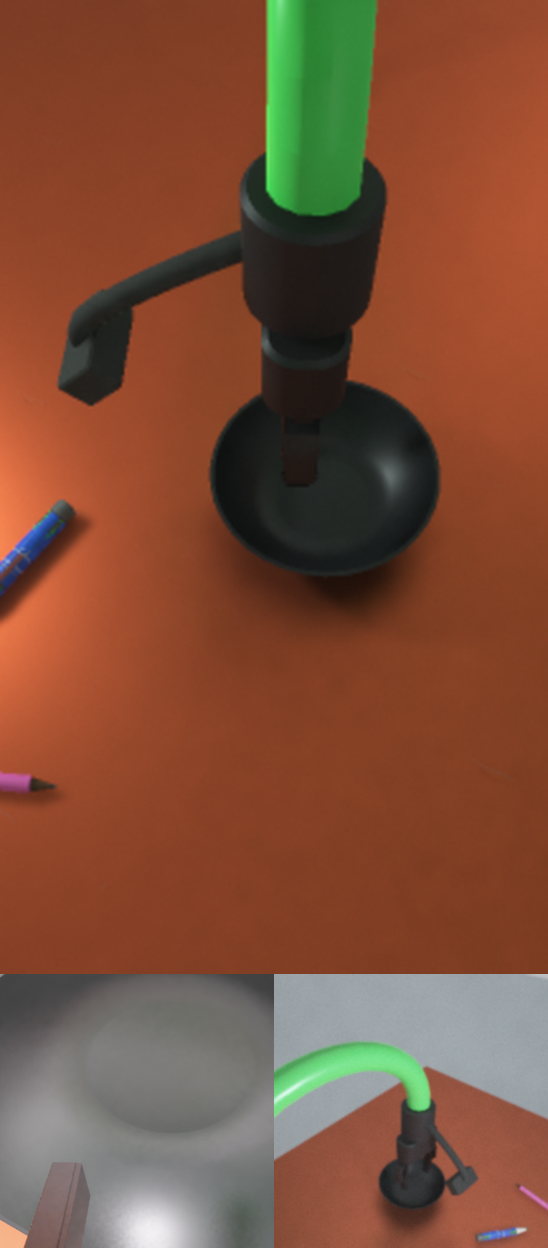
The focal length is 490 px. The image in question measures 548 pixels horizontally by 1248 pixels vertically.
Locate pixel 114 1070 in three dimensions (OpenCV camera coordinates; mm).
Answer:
(-8, -16, 189)

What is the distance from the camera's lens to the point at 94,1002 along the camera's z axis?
0.550 feet

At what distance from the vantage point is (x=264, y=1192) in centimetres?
20.4

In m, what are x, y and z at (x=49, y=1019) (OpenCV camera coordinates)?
(-0.029, -0.031, 0.167)

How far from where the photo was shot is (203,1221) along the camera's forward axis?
8.44 inches

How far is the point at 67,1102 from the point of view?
0.653 ft

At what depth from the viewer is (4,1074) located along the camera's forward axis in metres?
0.17

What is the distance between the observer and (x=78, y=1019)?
173 millimetres

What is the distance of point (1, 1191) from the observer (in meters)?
0.19

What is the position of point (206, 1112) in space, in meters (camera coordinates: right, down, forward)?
(0.029, 0.001, 0.201)

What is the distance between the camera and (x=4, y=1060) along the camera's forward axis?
0.17 metres

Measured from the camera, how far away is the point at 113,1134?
212 mm
